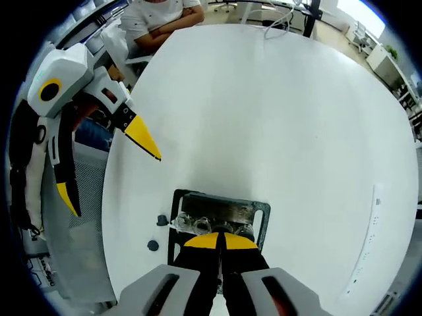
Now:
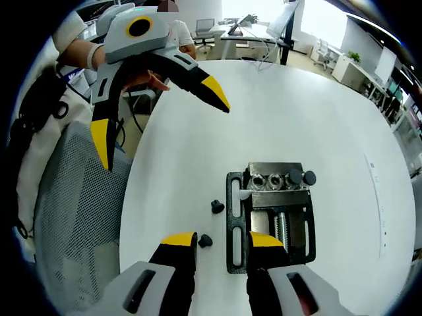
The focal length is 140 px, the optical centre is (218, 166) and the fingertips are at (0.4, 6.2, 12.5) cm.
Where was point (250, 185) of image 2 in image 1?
[176, 221]
